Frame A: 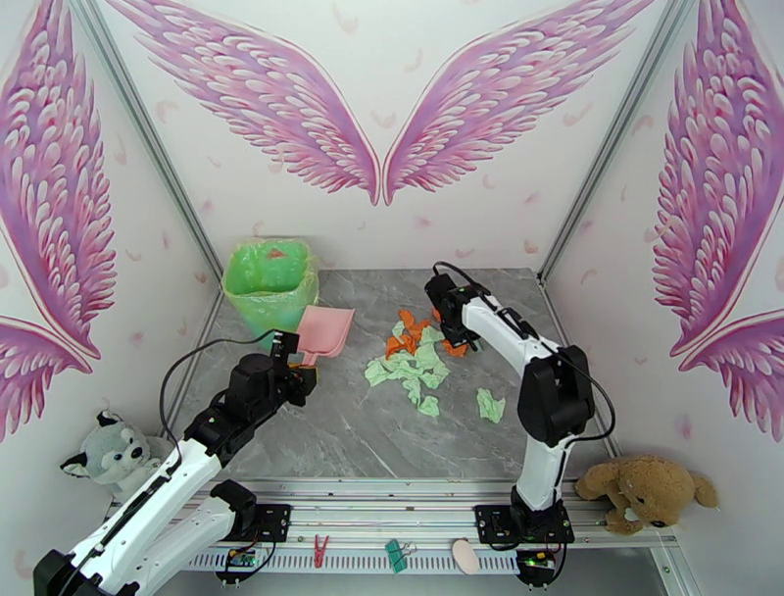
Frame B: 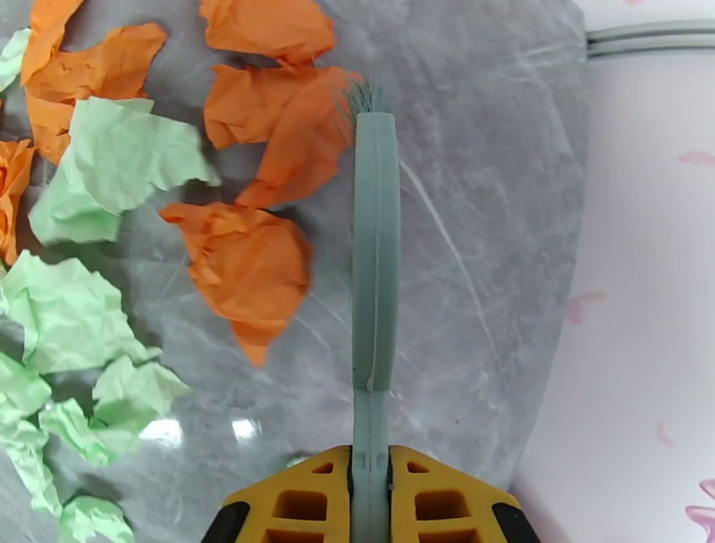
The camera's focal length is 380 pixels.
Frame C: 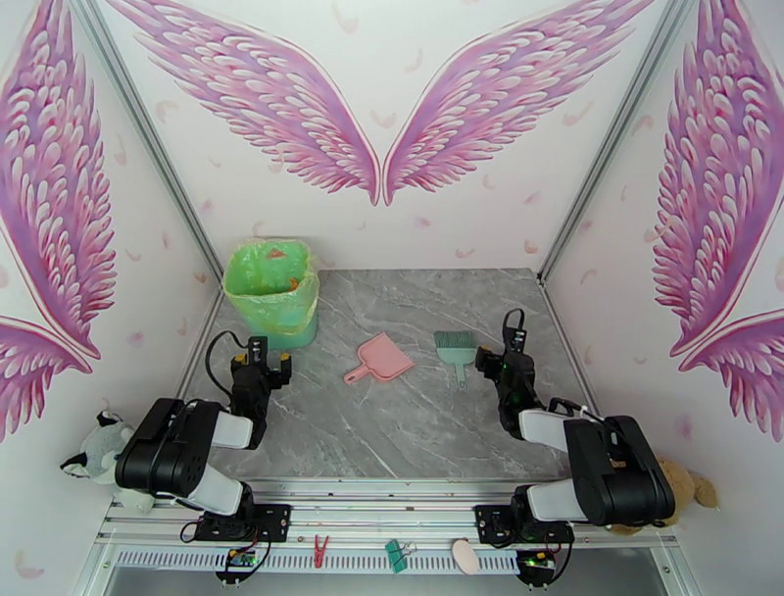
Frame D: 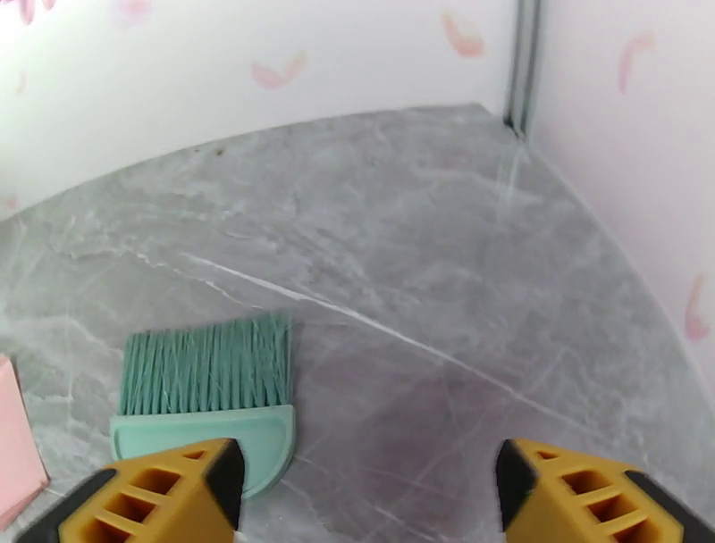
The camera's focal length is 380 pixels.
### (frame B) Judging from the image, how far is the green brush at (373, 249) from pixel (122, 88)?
I'd say 160 mm.

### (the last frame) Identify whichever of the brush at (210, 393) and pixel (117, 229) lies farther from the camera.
Pixel (117, 229) is deeper.

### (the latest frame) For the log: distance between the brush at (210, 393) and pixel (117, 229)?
It comes to 225 mm.

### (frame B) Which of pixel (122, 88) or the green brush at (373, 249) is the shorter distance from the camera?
It looks like the green brush at (373, 249) is nearer.

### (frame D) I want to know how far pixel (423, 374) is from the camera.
The camera is 204 mm from pixel (423, 374).

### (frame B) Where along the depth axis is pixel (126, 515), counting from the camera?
The depth is 166 mm.

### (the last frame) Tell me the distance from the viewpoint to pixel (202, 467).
Approximately 72 mm.

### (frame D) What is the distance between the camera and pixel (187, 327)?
Estimated at 232 mm.

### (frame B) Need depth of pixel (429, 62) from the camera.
Around 221 mm.

